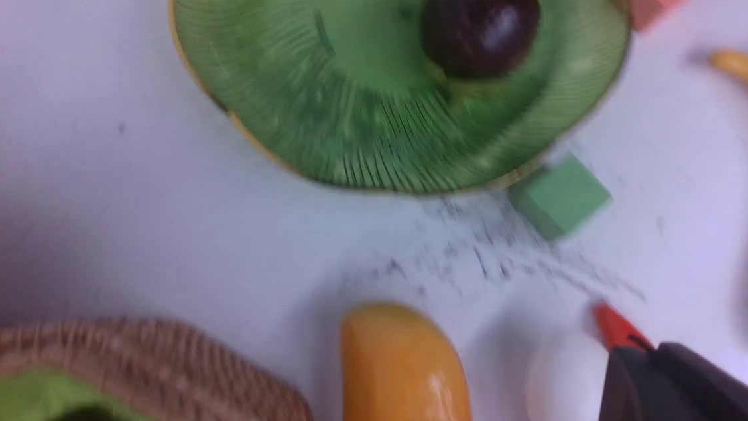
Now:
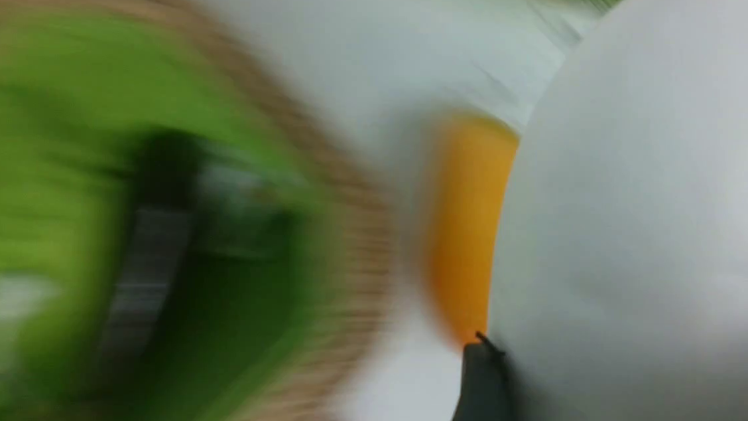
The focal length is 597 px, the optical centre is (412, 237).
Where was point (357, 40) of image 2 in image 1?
[279, 268]
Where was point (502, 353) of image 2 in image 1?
on the gripper
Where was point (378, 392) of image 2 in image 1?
out of view
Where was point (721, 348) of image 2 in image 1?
out of view
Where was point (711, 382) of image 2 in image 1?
out of view
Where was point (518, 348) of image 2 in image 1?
out of view
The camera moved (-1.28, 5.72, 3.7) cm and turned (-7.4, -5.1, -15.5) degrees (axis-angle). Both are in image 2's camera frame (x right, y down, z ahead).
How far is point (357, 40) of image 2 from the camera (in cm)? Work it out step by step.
Same point in image 1: (279, 268)
Lens distortion: small
With the camera's turn undone = (279, 268) rotated by (7.4, 5.1, 15.5) degrees = (340, 163)
Parallax in y = 163 - 40 = 123 px
Pixels from centre = 163 - 237 = -74 px
Depth = (focal length × move down - pixels from centre × move ahead) / parallax = (597 × 5.72 - (-74) × 3.7) / 123 = (3414.84 - (-273.8)) / 123 = 3688.64 / 123 = 30.0 cm
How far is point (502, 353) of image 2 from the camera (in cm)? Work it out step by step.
Same point in image 1: it moves with the camera, so can't triangulate
Estimated depth ≈ 10.5 cm
